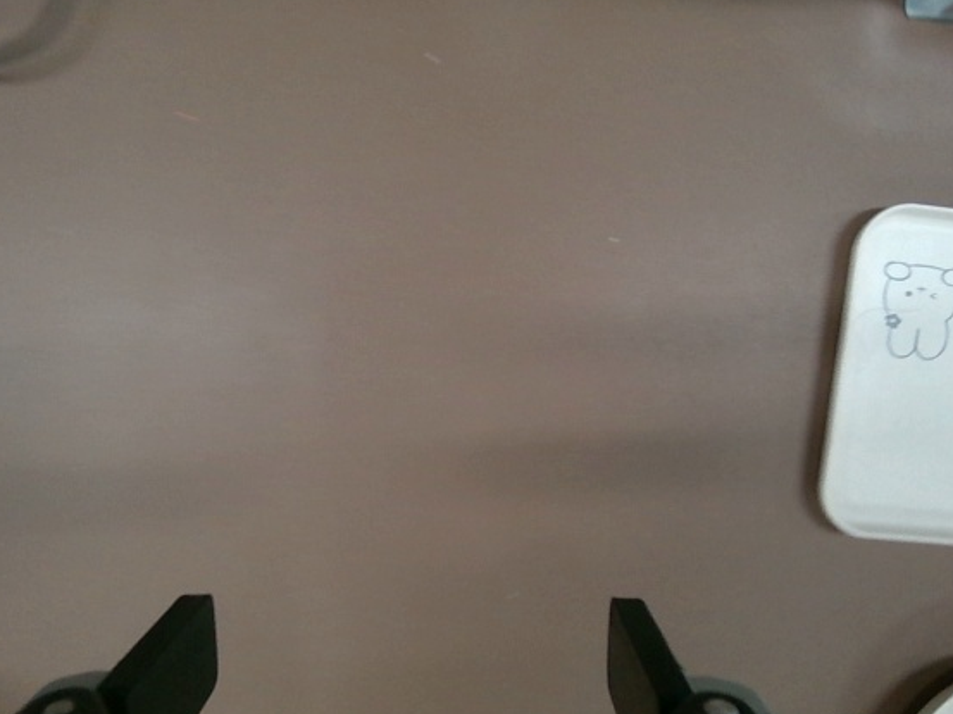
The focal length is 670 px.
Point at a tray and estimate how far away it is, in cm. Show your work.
Location: (931, 447)
Endpoints: (908, 204), (908, 540)
Apparent span = 540 - 204 = 336 px
Actual span ≈ 22.6 cm
Depth = focal length × actual span / apparent span = 670 × 22.6 / 336 = 45.1 cm
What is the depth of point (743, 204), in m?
0.43
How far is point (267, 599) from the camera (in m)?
0.43
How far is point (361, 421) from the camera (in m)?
0.43
